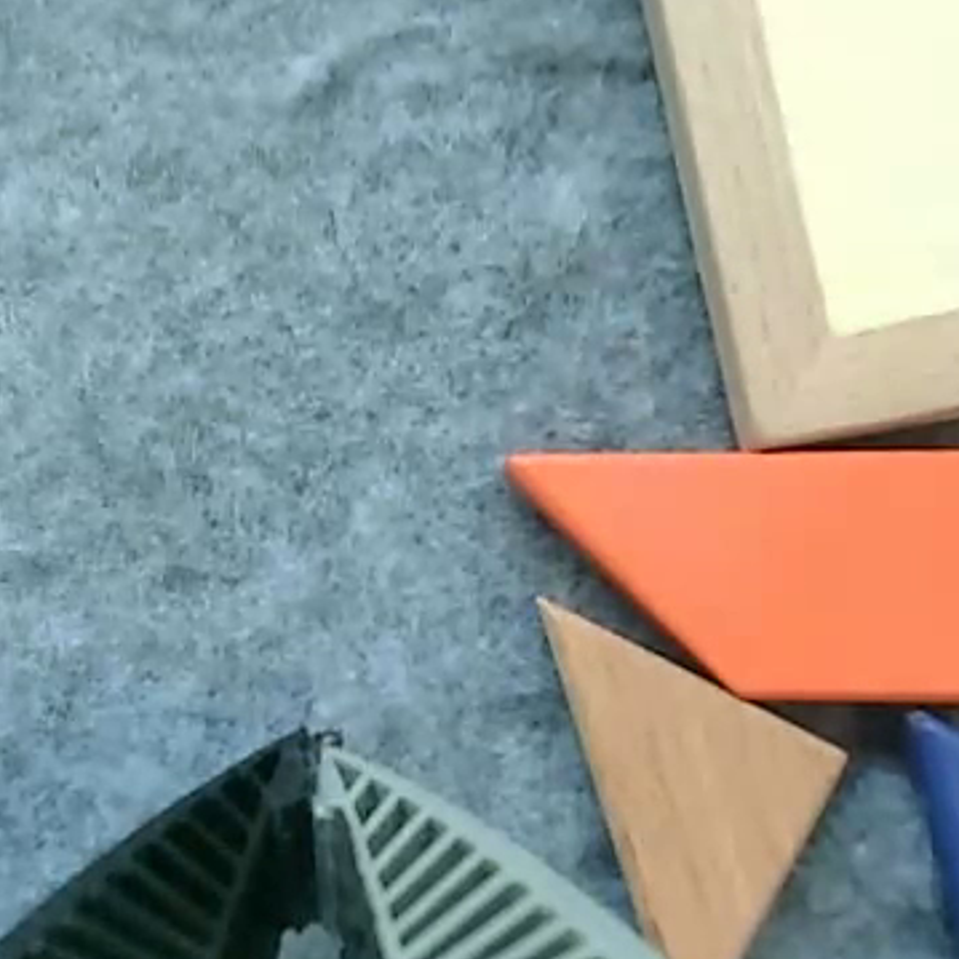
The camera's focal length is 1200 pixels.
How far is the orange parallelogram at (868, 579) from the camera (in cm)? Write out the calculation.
Real size ≈ 2.5 cm
Opposite edges: (868, 450), (868, 701)
Apparent size = 701 - 450 = 251 px
Distance from the camera = focal length * real size / apparent size = 1200 * 2.5 / 251 = 12.0 cm
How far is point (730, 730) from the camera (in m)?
0.12
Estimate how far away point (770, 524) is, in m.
0.12
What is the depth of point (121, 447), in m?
0.14
